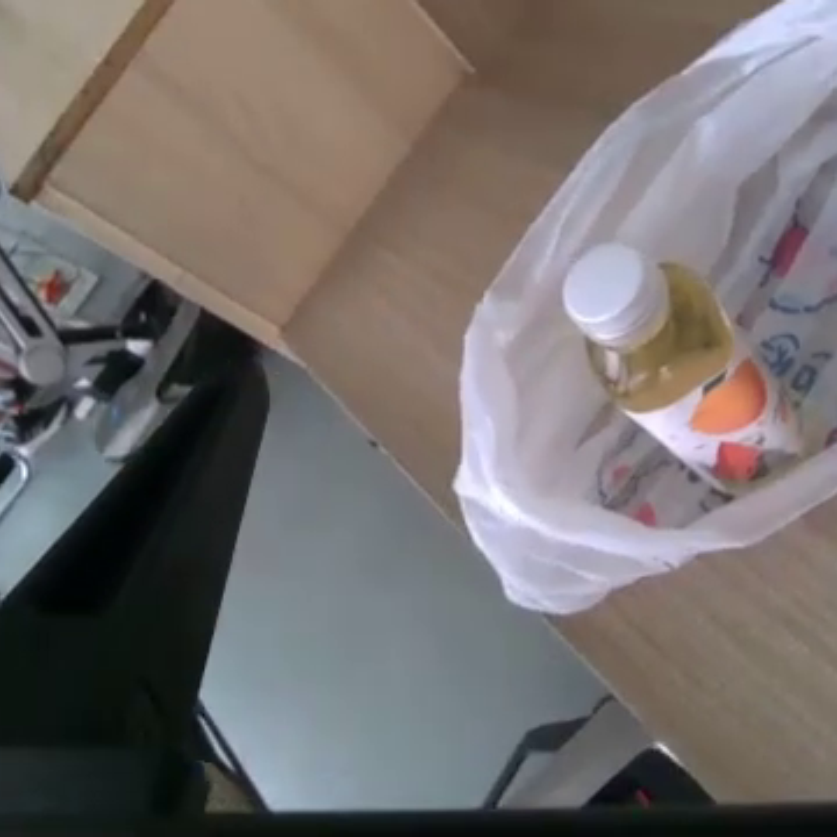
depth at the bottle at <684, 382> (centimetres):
32.2
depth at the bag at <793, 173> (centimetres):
47.3
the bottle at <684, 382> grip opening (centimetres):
5.8
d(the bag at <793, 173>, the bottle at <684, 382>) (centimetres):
22.9
